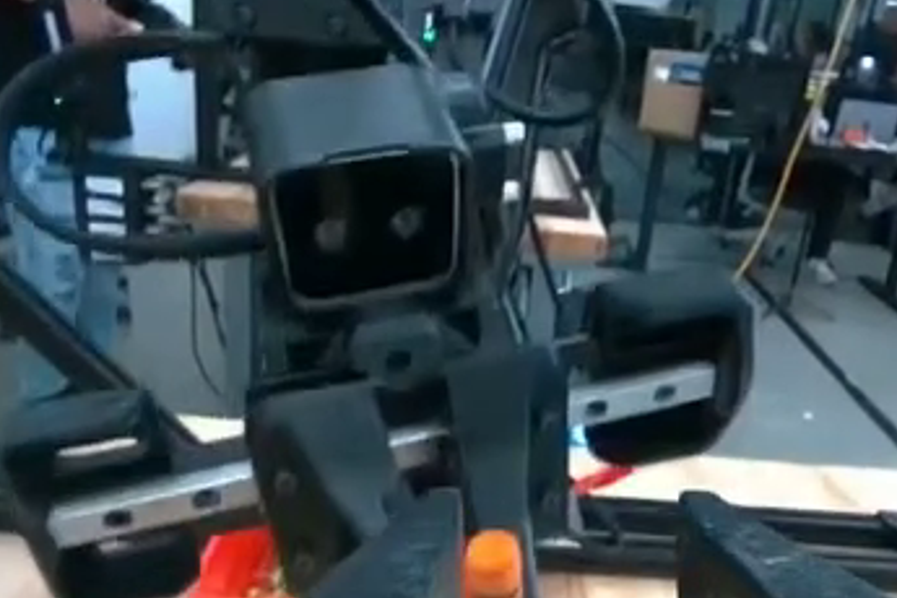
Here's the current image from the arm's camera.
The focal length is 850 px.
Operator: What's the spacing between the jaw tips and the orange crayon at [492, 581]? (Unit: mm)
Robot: 25 millimeters.
